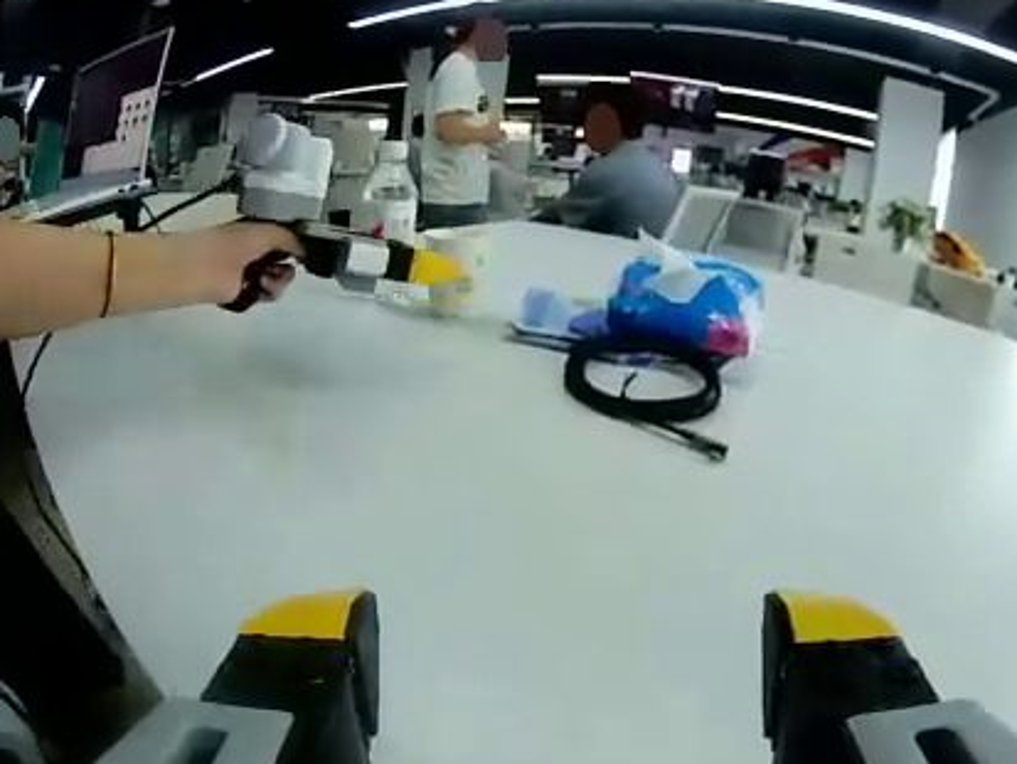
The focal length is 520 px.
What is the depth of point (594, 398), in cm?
37.0
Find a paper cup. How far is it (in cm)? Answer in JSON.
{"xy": [466, 245], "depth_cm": 49.4}
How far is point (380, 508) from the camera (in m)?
0.243
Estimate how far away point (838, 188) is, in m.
4.979
